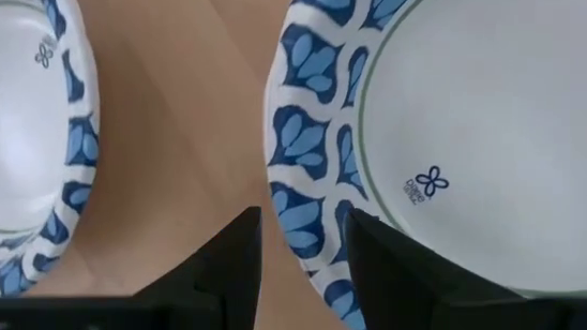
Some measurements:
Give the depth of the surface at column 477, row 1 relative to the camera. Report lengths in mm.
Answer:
139
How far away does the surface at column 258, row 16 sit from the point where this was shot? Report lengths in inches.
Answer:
6.2
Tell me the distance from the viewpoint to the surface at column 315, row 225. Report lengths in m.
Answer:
0.126
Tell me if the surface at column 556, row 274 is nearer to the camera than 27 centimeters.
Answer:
yes
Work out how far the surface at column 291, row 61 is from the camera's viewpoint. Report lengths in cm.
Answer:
11.5
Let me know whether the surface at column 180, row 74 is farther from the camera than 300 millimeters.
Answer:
no
